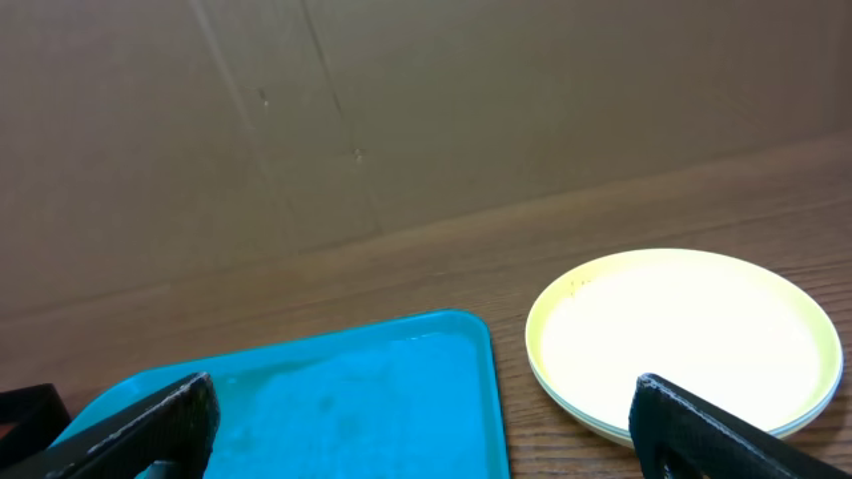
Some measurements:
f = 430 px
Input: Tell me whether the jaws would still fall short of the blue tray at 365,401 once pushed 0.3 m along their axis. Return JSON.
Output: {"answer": false}
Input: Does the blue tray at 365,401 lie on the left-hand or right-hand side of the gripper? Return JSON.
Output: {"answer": "left"}
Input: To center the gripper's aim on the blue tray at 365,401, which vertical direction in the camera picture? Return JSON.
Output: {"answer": "down"}
